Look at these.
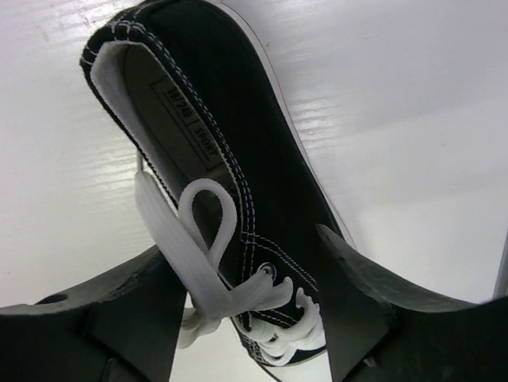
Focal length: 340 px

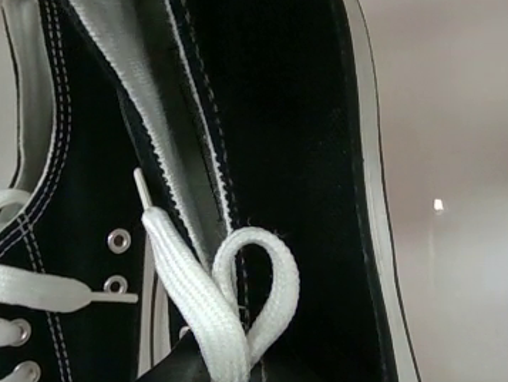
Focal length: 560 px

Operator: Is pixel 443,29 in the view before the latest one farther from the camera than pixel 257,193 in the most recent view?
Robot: Yes.
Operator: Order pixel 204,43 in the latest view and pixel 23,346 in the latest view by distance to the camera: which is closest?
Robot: pixel 204,43 in the latest view
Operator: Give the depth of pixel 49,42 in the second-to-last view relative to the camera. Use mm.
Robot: 153
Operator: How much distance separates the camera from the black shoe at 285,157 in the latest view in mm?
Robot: 119
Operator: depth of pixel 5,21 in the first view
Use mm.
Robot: 148
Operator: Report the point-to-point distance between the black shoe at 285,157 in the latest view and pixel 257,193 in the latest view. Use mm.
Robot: 9
